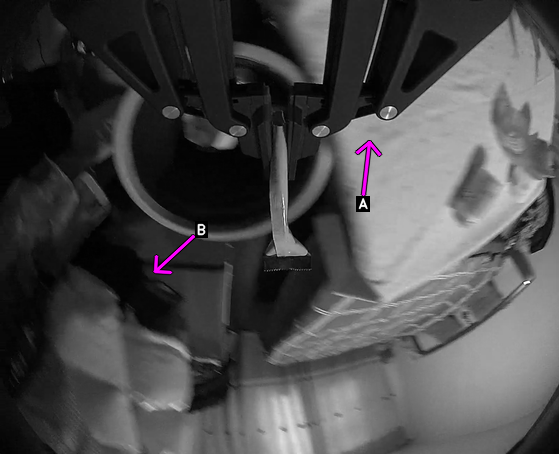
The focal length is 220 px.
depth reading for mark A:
17 cm
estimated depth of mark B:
52 cm
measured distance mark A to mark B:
59 cm
